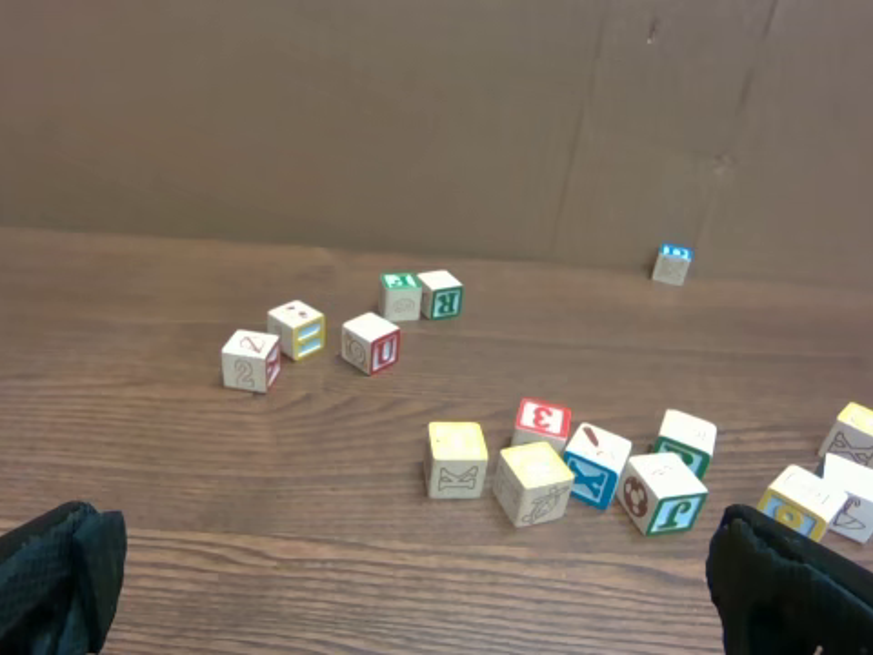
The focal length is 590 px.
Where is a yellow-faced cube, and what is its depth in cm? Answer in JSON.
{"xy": [455, 455], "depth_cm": 31.4}
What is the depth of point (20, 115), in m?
0.617
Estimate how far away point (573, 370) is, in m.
0.451
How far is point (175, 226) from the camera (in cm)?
65.9
